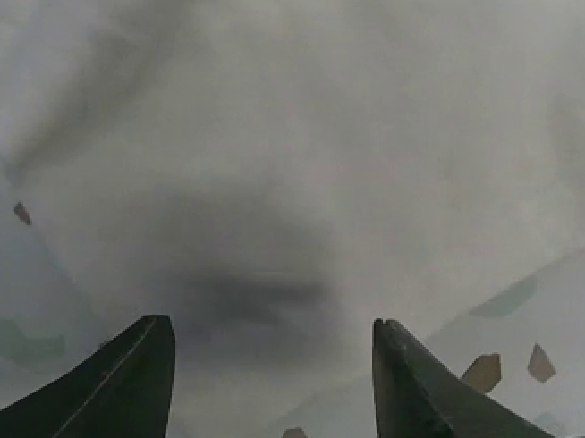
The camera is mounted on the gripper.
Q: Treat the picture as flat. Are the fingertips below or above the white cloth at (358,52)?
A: below
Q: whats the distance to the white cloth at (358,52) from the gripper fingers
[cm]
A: about 6.4 cm
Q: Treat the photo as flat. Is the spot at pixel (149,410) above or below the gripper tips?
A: below
